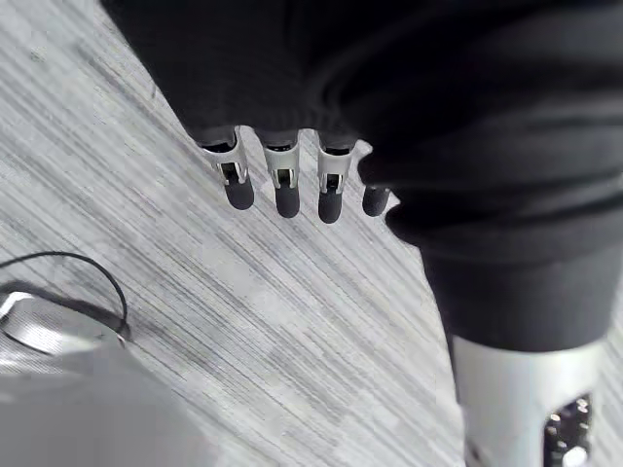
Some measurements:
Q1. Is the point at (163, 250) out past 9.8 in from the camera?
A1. Yes

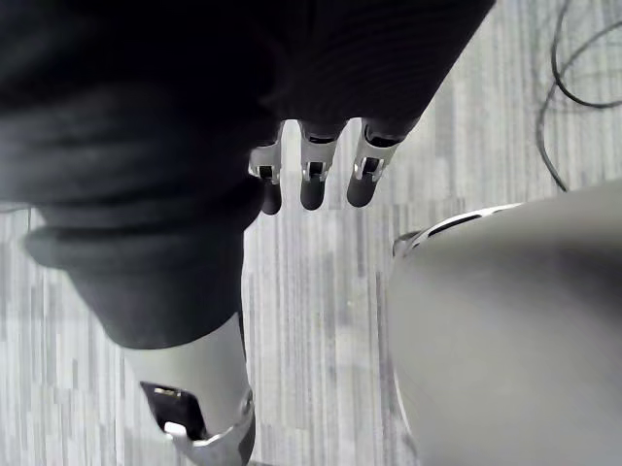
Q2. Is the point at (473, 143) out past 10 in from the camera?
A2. Yes

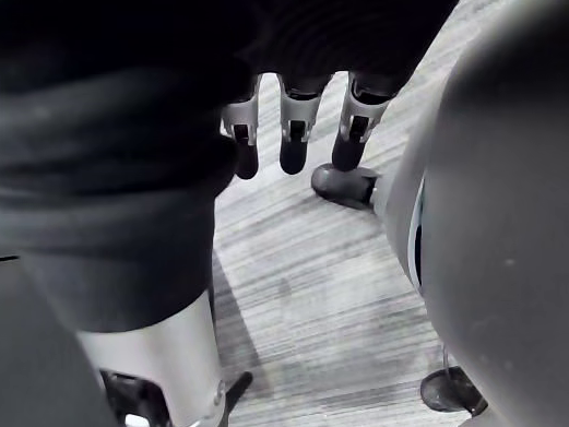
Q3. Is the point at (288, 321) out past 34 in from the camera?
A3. No

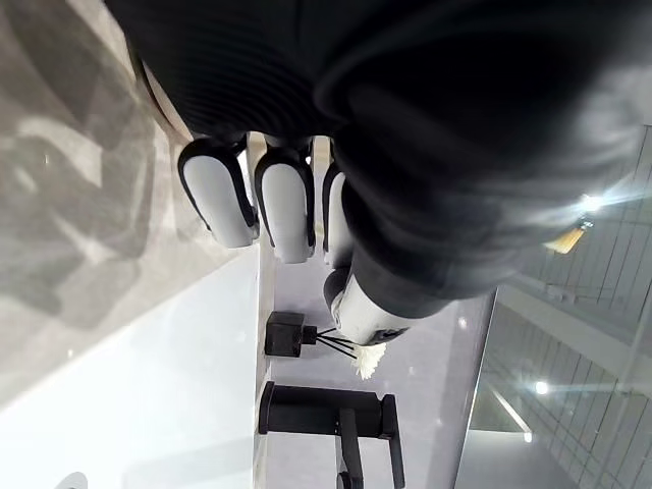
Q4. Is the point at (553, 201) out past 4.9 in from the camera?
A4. No

